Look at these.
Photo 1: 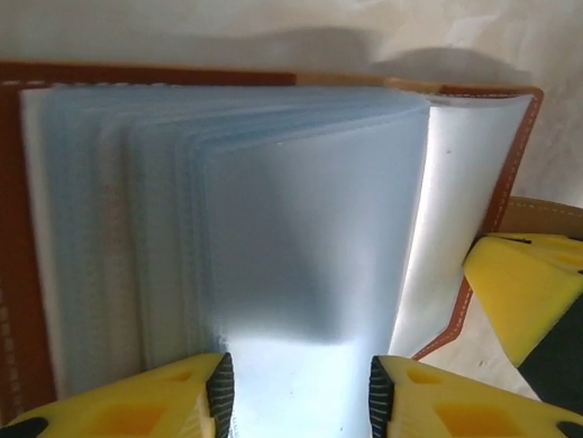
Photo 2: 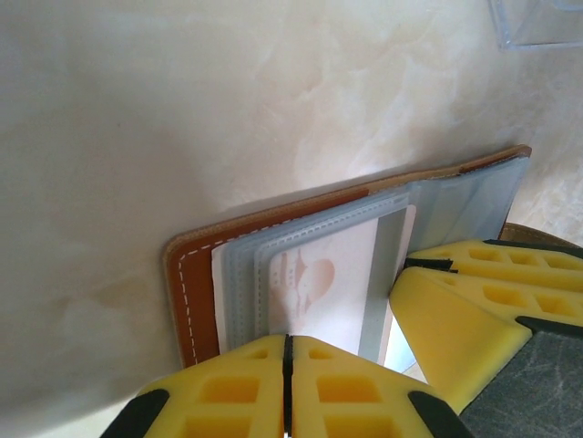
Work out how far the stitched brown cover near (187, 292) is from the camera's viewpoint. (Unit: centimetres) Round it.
8
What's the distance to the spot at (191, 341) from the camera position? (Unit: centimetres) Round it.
8
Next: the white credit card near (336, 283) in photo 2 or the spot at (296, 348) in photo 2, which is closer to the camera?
spot at (296, 348) in photo 2
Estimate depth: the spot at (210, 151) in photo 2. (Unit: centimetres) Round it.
7
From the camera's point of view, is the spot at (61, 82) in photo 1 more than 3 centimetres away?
Yep.
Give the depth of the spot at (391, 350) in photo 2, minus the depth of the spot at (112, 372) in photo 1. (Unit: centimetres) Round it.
6
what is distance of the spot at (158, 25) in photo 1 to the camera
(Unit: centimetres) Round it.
7
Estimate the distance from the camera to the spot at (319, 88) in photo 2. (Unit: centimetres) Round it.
8
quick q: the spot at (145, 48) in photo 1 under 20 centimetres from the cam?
Yep.
